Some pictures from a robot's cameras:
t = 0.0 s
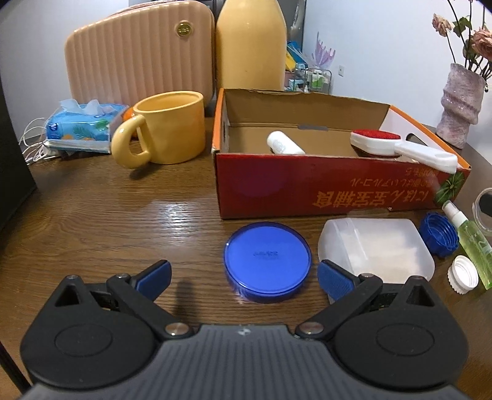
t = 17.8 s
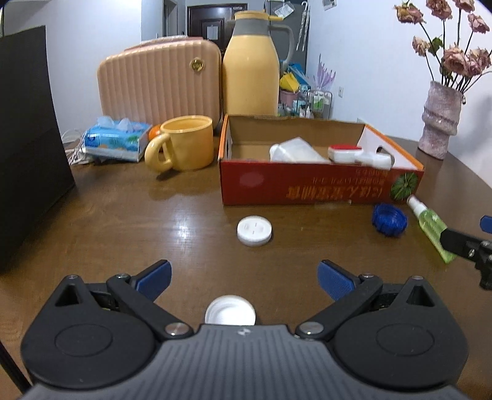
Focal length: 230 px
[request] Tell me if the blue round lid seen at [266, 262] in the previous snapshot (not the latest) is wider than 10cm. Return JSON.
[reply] {"value": false}
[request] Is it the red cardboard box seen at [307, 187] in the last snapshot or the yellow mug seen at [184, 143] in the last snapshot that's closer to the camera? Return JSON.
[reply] {"value": "red cardboard box"}
